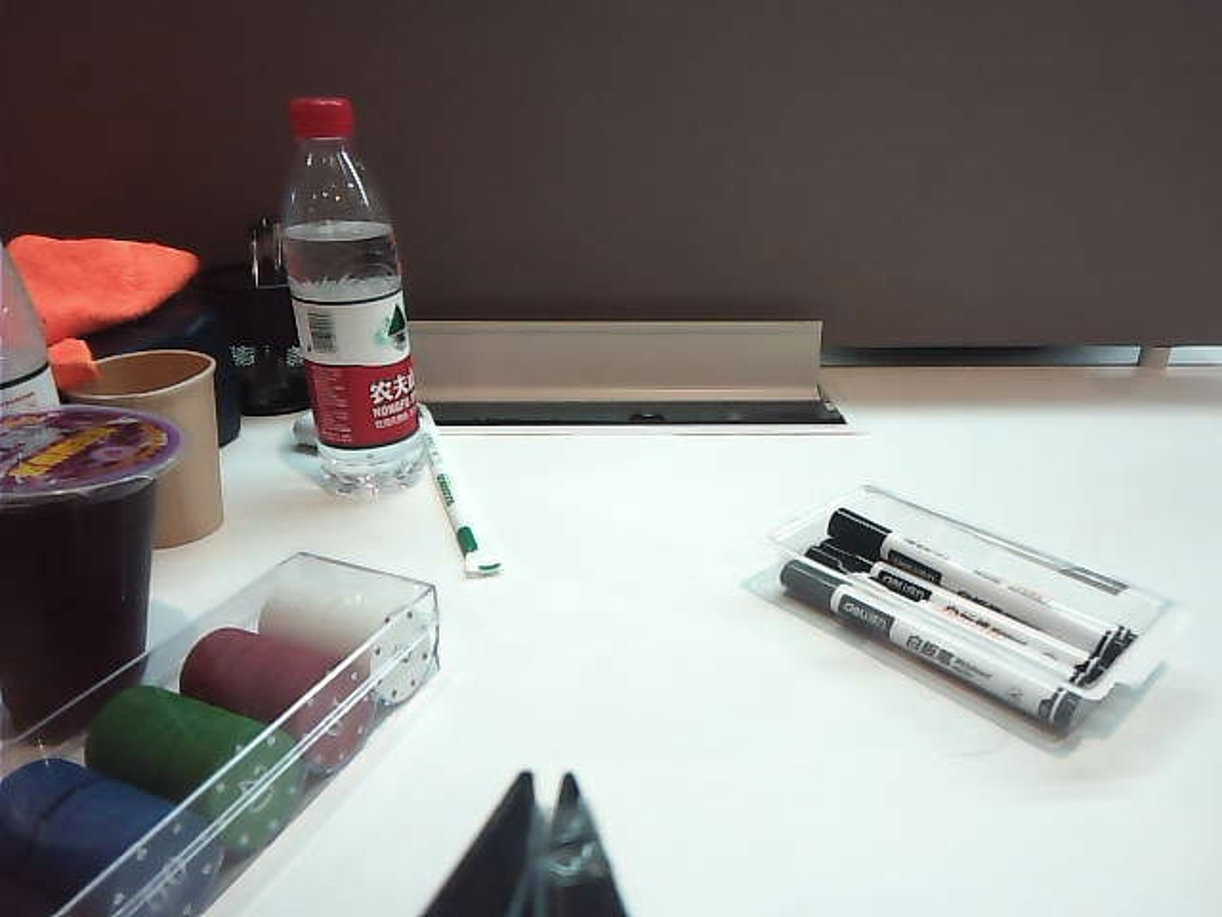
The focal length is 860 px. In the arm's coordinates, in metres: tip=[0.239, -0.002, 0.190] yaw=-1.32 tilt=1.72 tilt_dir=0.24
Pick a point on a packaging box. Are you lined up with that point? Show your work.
Packaging box: at (1142, 614)
Going straight down, the gripper lands: below the picture
Error right in the picture ≈ 0.230 m
Error up in the picture ≈ 0.258 m
Picture right, in the arm's axes = (cos(yaw), sin(yaw)) = (cos(-1.32), sin(-1.32)) = (0.248, -0.969)
Picture up, in the arm's axes = (-sin(yaw), cos(yaw)) = (0.969, 0.248)
Move = error right * picture right + error up * picture up = 0.230 * (0.248, -0.969) + 0.258 * (0.969, 0.248) = (0.307, -0.159) m
New position = tip + move = (0.239, -0.002) + (0.307, -0.159) = (0.546, -0.161) m
Distance to move = sqrt(0.307^2 + (-0.159)^2) = 0.346 m
Lined up (within 0.02 m)? 0.346 >= 0.02, so no
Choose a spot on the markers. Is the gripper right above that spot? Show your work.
Markers: at (955, 614)
Going straight down, the gripper lands: below the picture
Error right in the picture ≈ 0.154 m
Error up in the picture ≈ 0.271 m
Picture right, in the arm's axes = (cos(yaw), sin(yaw)) = (cos(-1.32), sin(-1.32)) = (0.248, -0.969)
Picture up, in the arm's axes = (-sin(yaw), cos(yaw)) = (0.969, 0.248)
Move = error right * picture right + error up * picture up = 0.154 * (0.248, -0.969) + 0.271 * (0.969, 0.248) = (0.301, -0.082) m
New position = tip + move = (0.239, -0.002) + (0.301, -0.082) = (0.540, -0.084) m
Distance to move = sqrt(0.301^2 + (-0.082)^2) = 0.312 m
Lined up (within 0.02 m)? 0.312 >= 0.02, so no
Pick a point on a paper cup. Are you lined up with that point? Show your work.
Paper cup: at (168, 436)
Going straight down, the gripper lands: below the picture
Error right in the picture ≈ -0.170 m
Error up in the picture ≈ 0.244 m
Picture right, in the arm's axes = (cos(yaw), sin(yaw)) = (cos(-1.32), sin(-1.32)) = (0.248, -0.969)
Picture up, in the arm's axes = (-sin(yaw), cos(yaw)) = (0.969, 0.248)
Move = error right * picture right + error up * picture up = -0.170 * (0.248, -0.969) + 0.244 * (0.969, 0.248) = (0.194, 0.225) m
New position = tip + move = (0.239, -0.002) + (0.194, 0.225) = (0.433, 0.223) m
Distance to move = sqrt(0.194^2 + 0.225^2) = 0.297 m
Lined up (within 0.02 m)? 0.297 >= 0.02, so no
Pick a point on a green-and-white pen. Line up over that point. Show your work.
Green-and-white pen: at (455, 512)
Going straight down, the gripper lands: below the picture
Error right in the picture ≈ -0.096 m
Error up in the picture ≈ 0.388 m
Picture right, in the arm's axes = (cos(yaw), sin(yaw)) = (cos(-1.32), sin(-1.32)) = (0.248, -0.969)
Picture up, in the arm's axes = (-sin(yaw), cos(yaw)) = (0.969, 0.248)
Move = error right * picture right + error up * picture up = -0.096 * (0.248, -0.969) + 0.388 * (0.969, 0.248) = (0.352, 0.189) m
New position = tip + move = (0.239, -0.002) + (0.352, 0.189) = (0.591, 0.187) m
Distance to move = sqrt(0.352^2 + 0.189^2) = 0.400 m
Lined up already (within 0.02 m)? 0.400 >= 0.02, so no
